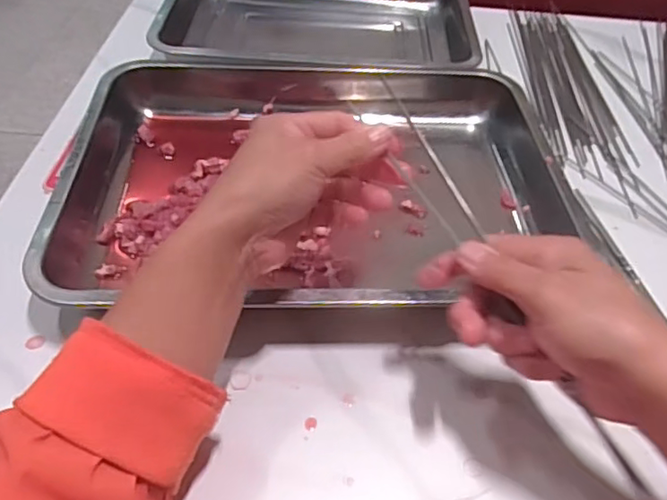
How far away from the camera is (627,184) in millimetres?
543

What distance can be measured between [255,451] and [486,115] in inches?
15.52

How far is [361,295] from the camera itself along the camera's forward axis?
1.232 feet

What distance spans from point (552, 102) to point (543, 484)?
43.4cm

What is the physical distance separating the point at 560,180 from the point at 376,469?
0.898 feet

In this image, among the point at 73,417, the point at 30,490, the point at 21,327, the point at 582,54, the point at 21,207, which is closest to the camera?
the point at 30,490

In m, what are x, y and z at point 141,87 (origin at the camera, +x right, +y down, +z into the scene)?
(-0.180, -0.152, 0.546)

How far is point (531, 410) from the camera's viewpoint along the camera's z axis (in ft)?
1.24

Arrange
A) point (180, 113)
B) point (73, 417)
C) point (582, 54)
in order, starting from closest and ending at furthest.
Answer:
point (73, 417) < point (180, 113) < point (582, 54)

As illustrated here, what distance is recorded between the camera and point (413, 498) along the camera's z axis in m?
0.33

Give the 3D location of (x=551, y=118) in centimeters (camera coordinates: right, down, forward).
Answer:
(23.0, -13.8, 61.3)

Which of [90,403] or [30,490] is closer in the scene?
[30,490]

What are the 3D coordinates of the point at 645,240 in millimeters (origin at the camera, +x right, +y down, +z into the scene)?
(266, -8, 495)

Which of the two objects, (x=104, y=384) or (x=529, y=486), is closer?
(x=104, y=384)

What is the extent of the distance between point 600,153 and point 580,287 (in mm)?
353

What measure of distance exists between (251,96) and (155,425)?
0.42 meters

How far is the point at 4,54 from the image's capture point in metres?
1.98

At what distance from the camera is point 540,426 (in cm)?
37.3

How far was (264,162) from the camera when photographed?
309mm

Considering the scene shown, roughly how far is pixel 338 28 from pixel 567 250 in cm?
53.0

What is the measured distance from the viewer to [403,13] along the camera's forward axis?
0.75 meters

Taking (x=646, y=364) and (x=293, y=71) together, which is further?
(x=293, y=71)

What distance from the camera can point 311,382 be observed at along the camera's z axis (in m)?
0.38
